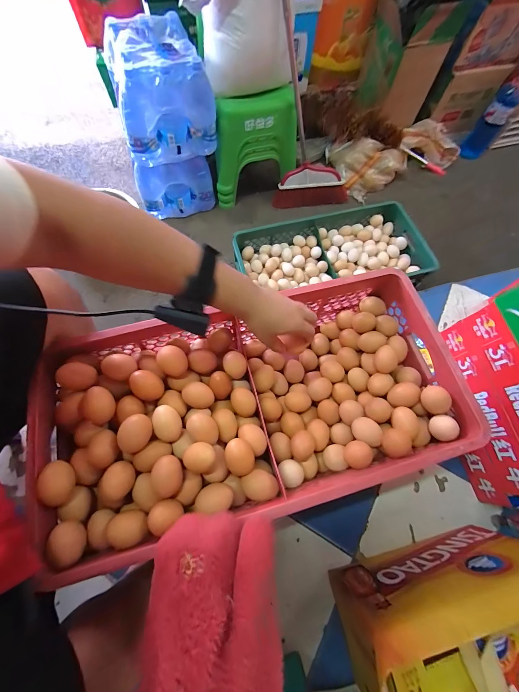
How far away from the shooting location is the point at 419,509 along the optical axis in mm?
662

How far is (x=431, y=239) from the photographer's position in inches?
51.53

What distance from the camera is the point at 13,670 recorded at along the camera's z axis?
0.305 metres

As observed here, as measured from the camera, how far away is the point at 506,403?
0.575m

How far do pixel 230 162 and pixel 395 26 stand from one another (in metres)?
0.683

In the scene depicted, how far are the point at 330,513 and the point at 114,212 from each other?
28.45 inches

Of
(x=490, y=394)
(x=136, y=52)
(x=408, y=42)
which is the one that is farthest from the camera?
(x=408, y=42)

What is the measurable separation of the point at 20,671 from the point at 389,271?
2.353 ft

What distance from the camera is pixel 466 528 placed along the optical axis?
635mm

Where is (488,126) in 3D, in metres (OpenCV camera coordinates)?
(0.962, -0.923, 1.159)

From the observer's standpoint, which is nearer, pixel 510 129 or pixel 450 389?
pixel 450 389

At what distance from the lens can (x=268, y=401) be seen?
50.1 cm

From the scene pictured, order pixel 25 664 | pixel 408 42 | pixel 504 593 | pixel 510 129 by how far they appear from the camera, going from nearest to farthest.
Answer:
1. pixel 25 664
2. pixel 504 593
3. pixel 408 42
4. pixel 510 129

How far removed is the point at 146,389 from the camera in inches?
16.51

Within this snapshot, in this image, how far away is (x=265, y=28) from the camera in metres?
0.746

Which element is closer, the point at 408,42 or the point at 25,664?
the point at 25,664

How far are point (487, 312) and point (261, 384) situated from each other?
0.501m

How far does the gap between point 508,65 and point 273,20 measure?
1.019m

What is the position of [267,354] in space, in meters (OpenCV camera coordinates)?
(0.018, 0.018, 0.579)

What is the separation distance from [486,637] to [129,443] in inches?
23.19

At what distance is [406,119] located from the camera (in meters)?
1.156

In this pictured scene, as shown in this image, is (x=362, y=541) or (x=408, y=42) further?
(x=408, y=42)

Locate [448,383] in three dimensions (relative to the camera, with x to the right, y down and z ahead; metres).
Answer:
(0.310, 0.061, 0.454)
